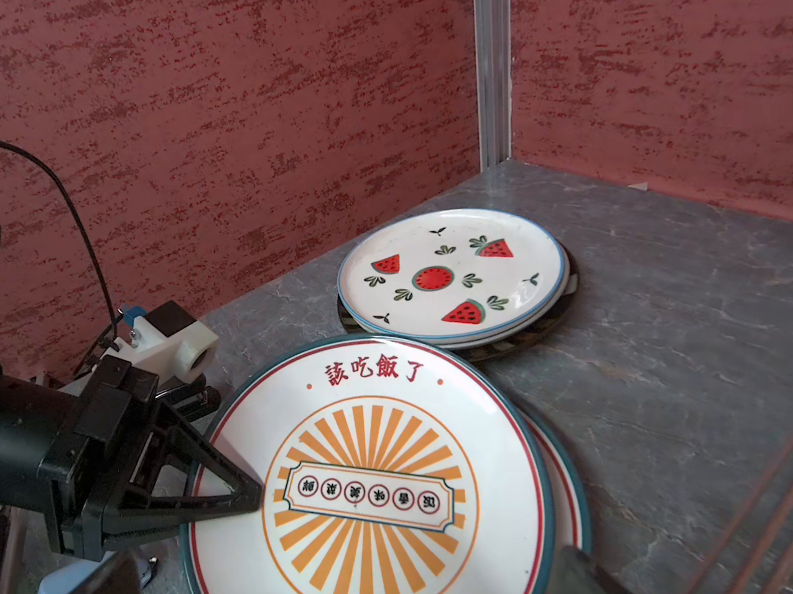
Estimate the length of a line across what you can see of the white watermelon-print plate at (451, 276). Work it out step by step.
Actual span ≈ 20.7 cm
Opposite edges: (337, 285), (567, 269)
Apparent span = √((567 - 337)² + (285 - 269)²) = 231 px
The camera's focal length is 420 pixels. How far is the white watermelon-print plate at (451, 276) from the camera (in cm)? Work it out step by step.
Depth = focal length · actual span / apparent span = 420 · 20.7 / 231 = 37.6 cm
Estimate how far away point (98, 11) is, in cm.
41.2
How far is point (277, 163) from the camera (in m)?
0.554
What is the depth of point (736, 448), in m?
0.253
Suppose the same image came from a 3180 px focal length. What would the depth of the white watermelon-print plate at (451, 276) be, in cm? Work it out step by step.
Depth = focal length · actual span / apparent span = 3180 · 20.7 / 231 = 285.0 cm
